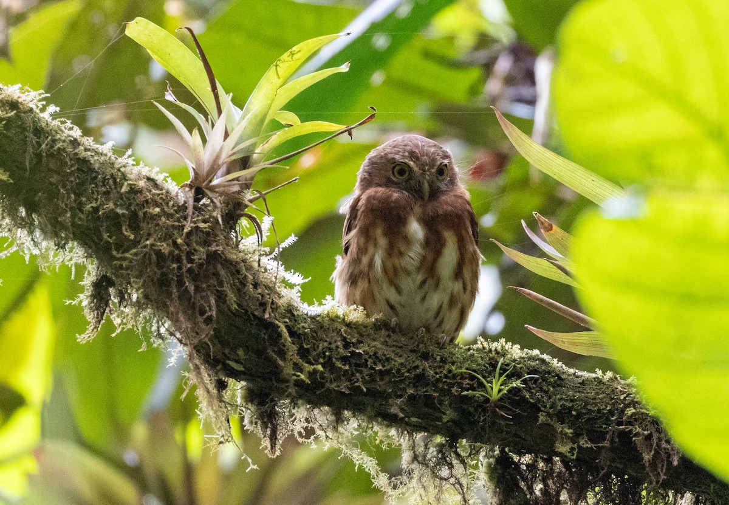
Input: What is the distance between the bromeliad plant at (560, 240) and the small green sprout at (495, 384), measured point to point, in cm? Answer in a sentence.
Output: The bromeliad plant at (560, 240) and the small green sprout at (495, 384) sit about 9.9 cm from each other.
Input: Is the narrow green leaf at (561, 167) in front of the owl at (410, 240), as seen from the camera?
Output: yes
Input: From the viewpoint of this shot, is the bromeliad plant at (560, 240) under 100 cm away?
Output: yes
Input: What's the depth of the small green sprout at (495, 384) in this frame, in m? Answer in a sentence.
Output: The distance between the lens and the small green sprout at (495, 384) is 0.613 m.
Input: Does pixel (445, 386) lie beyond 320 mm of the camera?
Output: yes
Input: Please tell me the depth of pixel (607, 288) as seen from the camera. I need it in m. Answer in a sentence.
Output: From the lens, pixel (607, 288) is about 0.281 m away.
